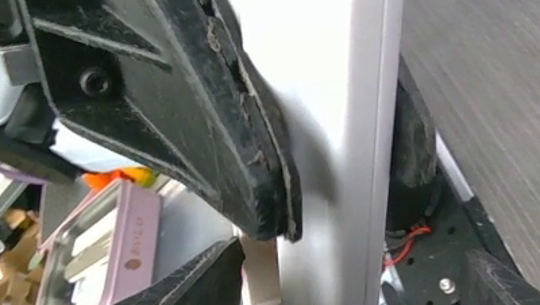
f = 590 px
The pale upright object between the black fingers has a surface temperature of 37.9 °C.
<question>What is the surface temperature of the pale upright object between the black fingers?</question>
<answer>37.9 °C</answer>
<question>How far into the scene is the point at 12,243, counting from the camera? Tell me briefly.</question>
<answer>3259 mm, roughly.</answer>
<question>For the log: distance between the spot seen at 324,109 and the point at 143,145? Tell me briefly.</question>
<answer>51 mm or so.</answer>
<question>what is distance of the spot seen at 324,109 to the camera
Tell me briefly.</question>
<answer>Around 95 mm.</answer>
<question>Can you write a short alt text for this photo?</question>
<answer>Close-up of worn black gripper fingers on either side of a pale upright object, with colourful items blurred in the background.</answer>
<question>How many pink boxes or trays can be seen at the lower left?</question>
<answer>There is one pink box or tray at the lower left.</answer>
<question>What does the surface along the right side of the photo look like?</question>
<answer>Grey with a wood-grain pattern</answer>
